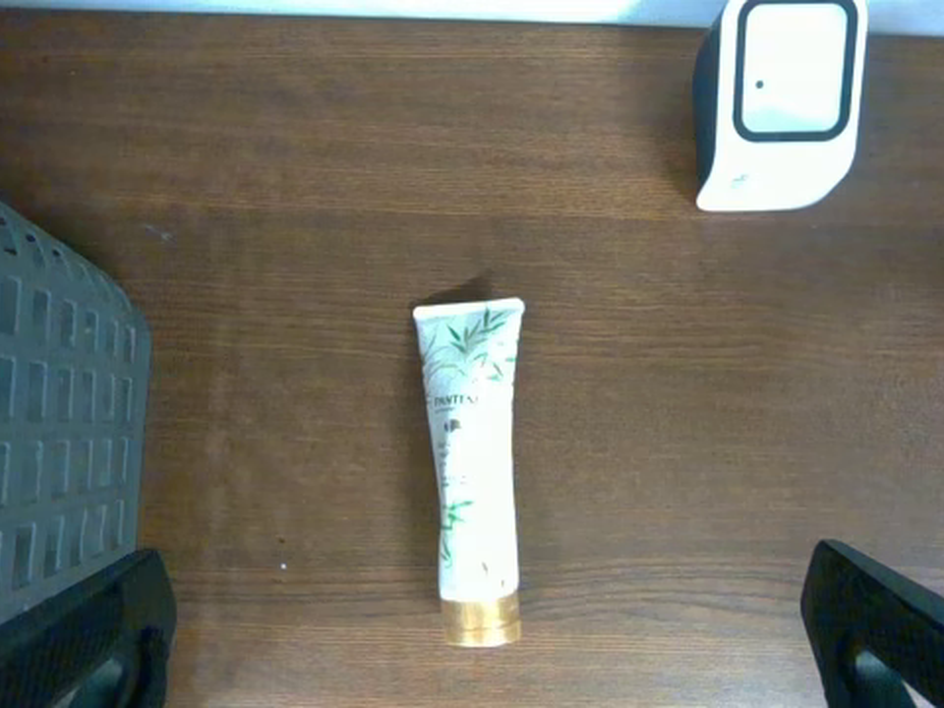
L/R offset to the tube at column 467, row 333 from the tips?

1.8 cm left

How far is it, along the gripper's heading, from the fingertips to the tube?

30.7 cm

